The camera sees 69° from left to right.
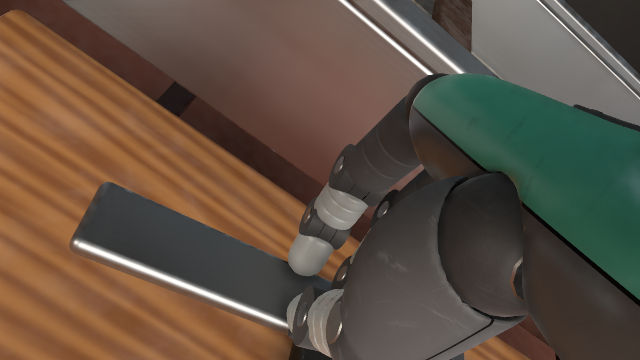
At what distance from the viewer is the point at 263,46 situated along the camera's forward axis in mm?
713

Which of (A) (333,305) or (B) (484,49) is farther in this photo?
(B) (484,49)

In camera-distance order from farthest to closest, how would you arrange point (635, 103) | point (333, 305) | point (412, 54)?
1. point (635, 103)
2. point (412, 54)
3. point (333, 305)

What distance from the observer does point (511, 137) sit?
10.0cm

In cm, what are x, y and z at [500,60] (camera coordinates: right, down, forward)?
(61.2, -40.5, 158.7)

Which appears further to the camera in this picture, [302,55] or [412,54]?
[302,55]

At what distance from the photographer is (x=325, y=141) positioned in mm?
804

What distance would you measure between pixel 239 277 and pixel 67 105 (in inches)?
11.98

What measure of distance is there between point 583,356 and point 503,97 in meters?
0.063

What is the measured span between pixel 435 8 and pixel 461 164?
1278mm

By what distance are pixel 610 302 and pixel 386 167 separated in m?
0.114

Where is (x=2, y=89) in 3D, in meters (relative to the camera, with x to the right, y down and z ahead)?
(-0.266, -0.076, 0.393)

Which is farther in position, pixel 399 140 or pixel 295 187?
pixel 295 187

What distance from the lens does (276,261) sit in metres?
0.228

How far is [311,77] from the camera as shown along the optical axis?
72.8 cm

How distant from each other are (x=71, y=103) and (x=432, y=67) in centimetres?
45.8

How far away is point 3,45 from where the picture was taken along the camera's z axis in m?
0.415

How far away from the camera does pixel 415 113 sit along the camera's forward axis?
0.145 meters

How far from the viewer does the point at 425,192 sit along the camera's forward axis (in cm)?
10.6

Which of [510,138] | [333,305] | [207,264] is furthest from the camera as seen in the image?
[207,264]

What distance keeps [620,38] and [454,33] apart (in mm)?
3513

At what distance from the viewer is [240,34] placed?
0.709 m

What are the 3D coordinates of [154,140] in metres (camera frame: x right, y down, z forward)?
(-0.161, -0.038, 0.455)
